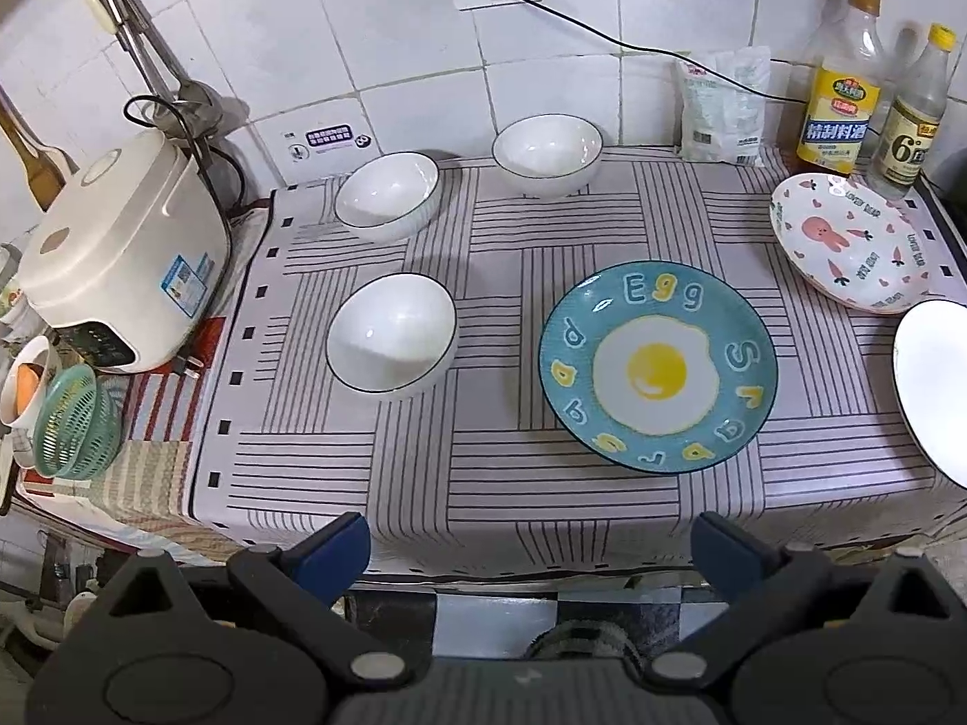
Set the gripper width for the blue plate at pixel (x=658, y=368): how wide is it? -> 7.9 inches
